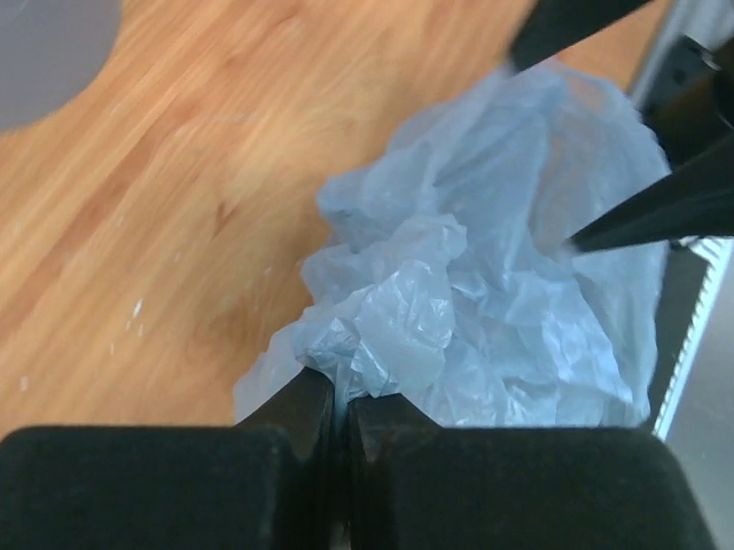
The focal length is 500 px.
depth of the spot at pixel column 619, row 397
(in inches) Round it. Reply in plain English.
Relative to the camera, the spot at pixel column 619, row 397 sits at a depth of 9 inches.
depth of the spot at pixel column 147, row 120
(in inches) Round it. Reply in plain English.
Relative to the camera, the spot at pixel column 147, row 120 sits at a depth of 12 inches.
depth of the spot at pixel column 645, row 331
(in inches) Round it. Reply in plain English.
Relative to the camera, the spot at pixel column 645, row 331 sits at a depth of 10 inches.
depth of the spot at pixel column 223, row 132
(in inches) Round it. Reply in plain English.
Relative to the camera, the spot at pixel column 223, row 132 sits at a depth of 13 inches.
depth of the spot at pixel column 679, row 68
(in inches) Round it. Reply in plain English.
Relative to the camera, the spot at pixel column 679, row 68 sits at a depth of 17 inches.
depth of the spot at pixel column 77, row 224
(in inches) Round it. Reply in plain English.
Relative to the camera, the spot at pixel column 77, row 224 sits at a depth of 11 inches.
What's the depth to the spot at pixel column 290, row 211? (in inches) Round it. Reply in plain English.
Seen from the camera, the spot at pixel column 290, row 211 lies at a depth of 13 inches.
